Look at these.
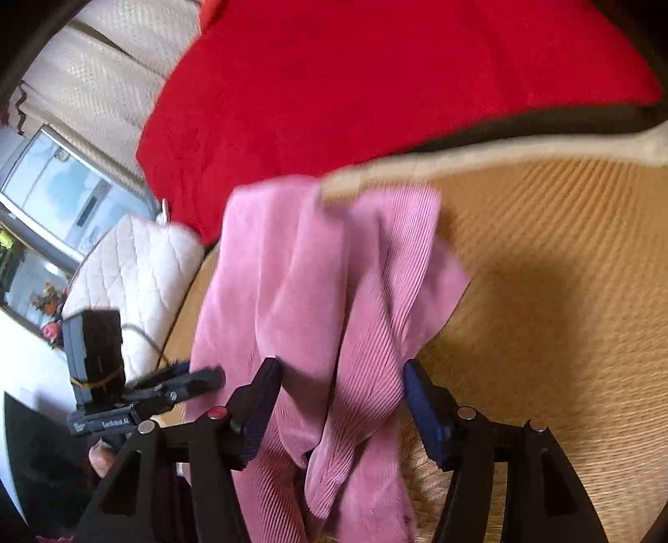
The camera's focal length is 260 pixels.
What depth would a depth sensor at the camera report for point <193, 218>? Around 629 millimetres
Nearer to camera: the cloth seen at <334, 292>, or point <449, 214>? The cloth seen at <334, 292>
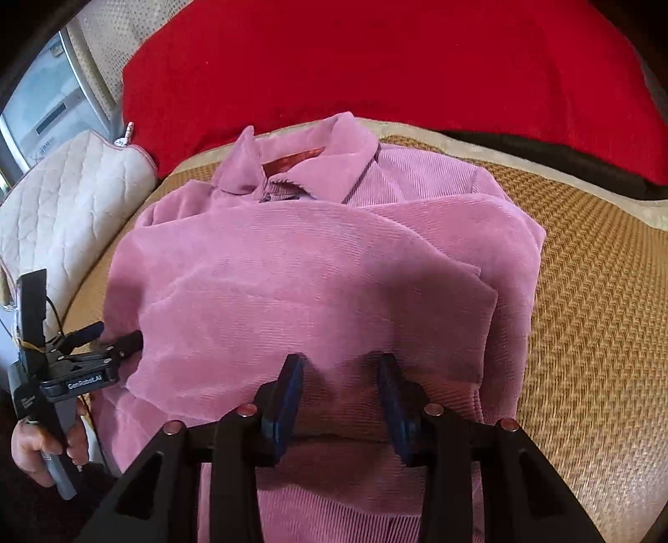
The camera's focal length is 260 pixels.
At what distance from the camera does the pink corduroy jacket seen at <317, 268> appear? Around 125 millimetres
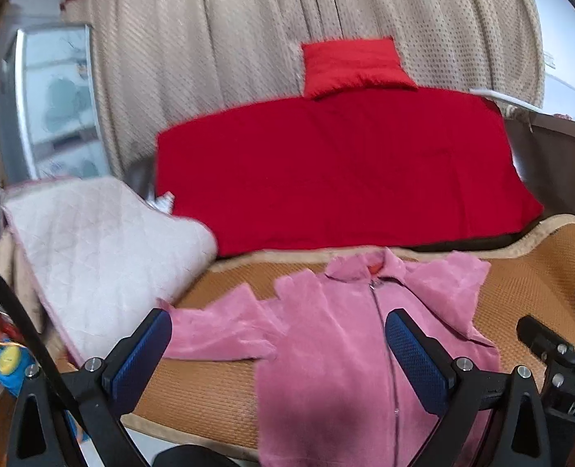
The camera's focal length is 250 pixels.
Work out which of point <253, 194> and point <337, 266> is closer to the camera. Point <337, 266>
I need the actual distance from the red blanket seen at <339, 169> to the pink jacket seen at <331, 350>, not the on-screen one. Around 540 millimetres
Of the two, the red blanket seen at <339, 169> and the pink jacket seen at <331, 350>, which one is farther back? The red blanket
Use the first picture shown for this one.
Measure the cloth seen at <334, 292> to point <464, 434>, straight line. Around 84 millimetres
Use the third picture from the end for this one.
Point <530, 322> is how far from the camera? Around 125 millimetres
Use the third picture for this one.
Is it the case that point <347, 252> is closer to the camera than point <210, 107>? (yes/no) Yes
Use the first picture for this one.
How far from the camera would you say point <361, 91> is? Around 269 millimetres
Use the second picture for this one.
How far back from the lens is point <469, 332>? Around 98 millimetres
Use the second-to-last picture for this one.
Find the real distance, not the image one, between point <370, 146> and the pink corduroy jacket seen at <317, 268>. Around 126 millimetres
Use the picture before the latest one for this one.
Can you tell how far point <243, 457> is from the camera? Around 55 millimetres
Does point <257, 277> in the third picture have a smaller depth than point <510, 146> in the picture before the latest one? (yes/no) No
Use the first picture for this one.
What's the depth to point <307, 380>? Around 117 millimetres
